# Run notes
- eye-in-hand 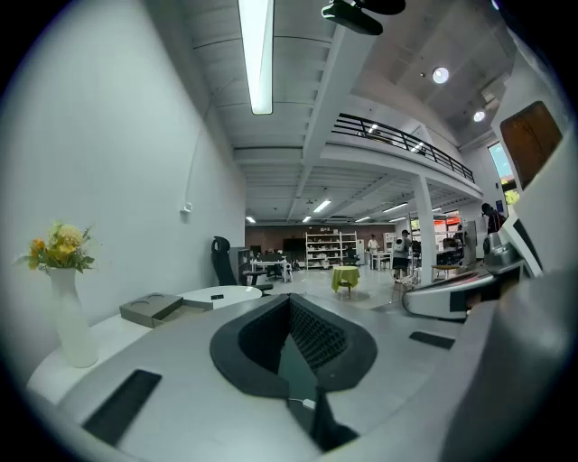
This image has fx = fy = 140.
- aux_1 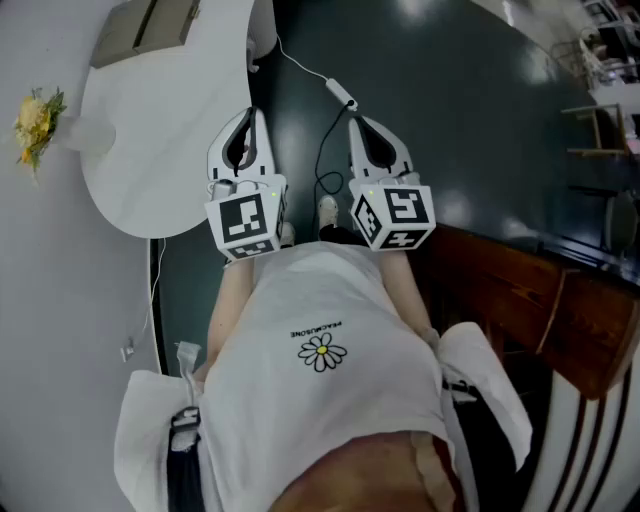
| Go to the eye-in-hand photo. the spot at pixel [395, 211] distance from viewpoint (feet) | 14.8 |
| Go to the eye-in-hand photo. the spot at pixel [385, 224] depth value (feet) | 17.2 |
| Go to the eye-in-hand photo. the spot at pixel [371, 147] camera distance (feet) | 6.3 |
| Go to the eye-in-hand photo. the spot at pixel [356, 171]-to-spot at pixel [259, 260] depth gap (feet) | 6.8 |
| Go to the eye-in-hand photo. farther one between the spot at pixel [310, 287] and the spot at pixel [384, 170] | spot at pixel [310, 287] |
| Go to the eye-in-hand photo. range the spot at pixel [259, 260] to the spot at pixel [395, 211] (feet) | 18.2 |
